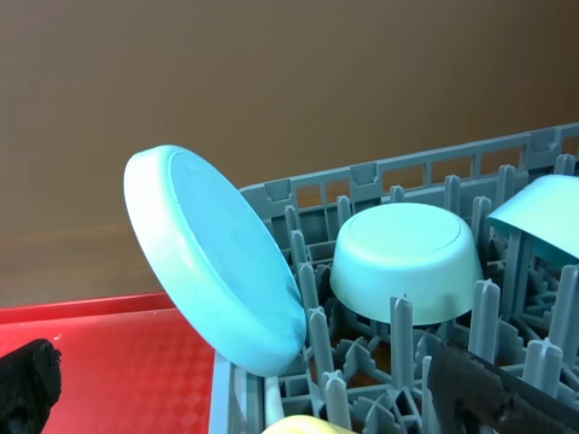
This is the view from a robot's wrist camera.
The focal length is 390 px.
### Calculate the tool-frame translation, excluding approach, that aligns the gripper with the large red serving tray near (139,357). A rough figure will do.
To center the large red serving tray near (139,357) on the tool axis, the gripper moves 101 millimetres left and 206 millimetres down.

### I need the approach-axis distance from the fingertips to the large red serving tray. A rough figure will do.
The approach depth from the fingertips to the large red serving tray is about 209 millimetres.

